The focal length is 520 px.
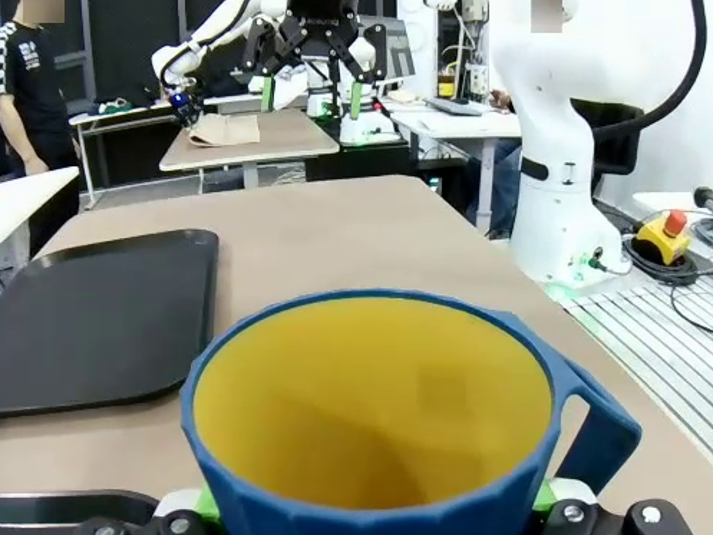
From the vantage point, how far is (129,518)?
245 millimetres

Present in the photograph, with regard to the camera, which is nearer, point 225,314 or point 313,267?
point 225,314

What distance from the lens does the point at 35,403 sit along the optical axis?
337 mm

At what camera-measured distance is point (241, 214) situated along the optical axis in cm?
72.7

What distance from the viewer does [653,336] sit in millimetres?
644

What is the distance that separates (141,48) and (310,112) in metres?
2.558

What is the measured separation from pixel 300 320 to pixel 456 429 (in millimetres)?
50

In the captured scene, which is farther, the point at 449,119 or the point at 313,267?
the point at 449,119

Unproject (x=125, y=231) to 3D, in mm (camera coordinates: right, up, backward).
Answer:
(-333, 55, -698)

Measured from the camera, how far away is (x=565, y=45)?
0.628 meters

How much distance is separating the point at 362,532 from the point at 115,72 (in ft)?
15.755

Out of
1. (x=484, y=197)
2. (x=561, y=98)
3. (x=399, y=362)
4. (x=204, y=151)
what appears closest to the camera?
(x=399, y=362)

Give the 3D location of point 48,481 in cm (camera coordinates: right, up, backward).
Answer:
(-20.0, -13.3, -27.1)

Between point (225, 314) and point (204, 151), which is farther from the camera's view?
point (204, 151)

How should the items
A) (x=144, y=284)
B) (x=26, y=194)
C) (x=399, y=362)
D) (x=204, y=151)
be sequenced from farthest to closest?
(x=204, y=151)
(x=26, y=194)
(x=144, y=284)
(x=399, y=362)

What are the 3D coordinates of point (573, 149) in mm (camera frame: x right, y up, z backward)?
(314, 176, -700)

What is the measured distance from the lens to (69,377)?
1.212ft

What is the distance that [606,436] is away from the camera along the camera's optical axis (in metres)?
0.120

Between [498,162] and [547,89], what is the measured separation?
164.6 cm

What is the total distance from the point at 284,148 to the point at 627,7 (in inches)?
49.44

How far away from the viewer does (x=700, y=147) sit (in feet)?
7.258

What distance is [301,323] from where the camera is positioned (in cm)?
12.7

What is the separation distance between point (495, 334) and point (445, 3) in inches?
123.93
